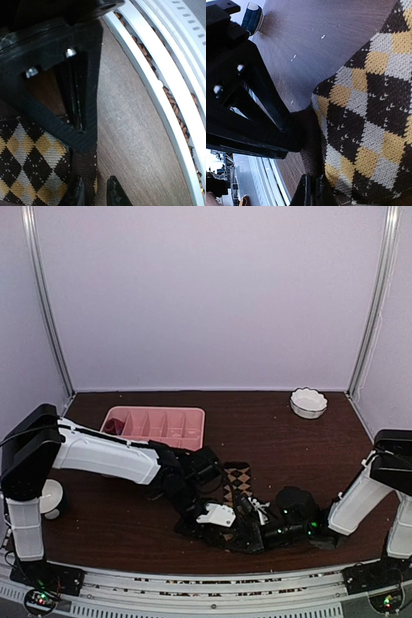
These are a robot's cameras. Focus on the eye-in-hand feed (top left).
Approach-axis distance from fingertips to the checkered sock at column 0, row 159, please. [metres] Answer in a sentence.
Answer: The fingertips would draw even with the checkered sock at column 0, row 159 after a forward move of 0.009m.
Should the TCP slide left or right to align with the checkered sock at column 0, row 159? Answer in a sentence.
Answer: To line up with the checkered sock at column 0, row 159, the gripper must shift left.
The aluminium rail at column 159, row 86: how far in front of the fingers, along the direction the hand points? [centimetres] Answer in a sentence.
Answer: Along where the gripper points, the separation between its tips and the aluminium rail at column 159, row 86 is 5.7cm.
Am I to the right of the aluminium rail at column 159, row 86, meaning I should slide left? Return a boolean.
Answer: False
